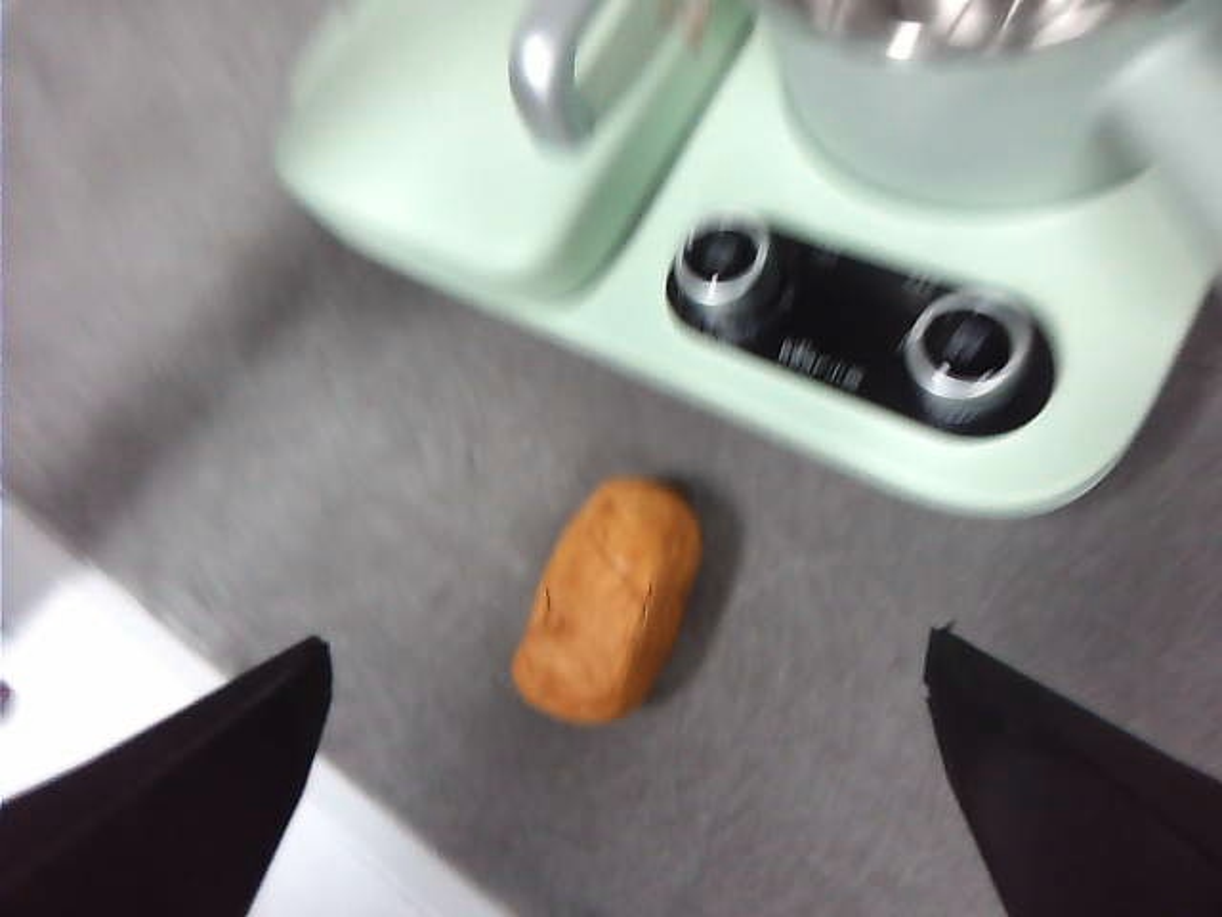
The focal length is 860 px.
The potato width? Answer in a sentence.
To grasp the potato, the gripper must open about 2.0 inches.
real length of the potato? Answer in a sentence.
Judging from the image, the potato is about 3.6 inches long.
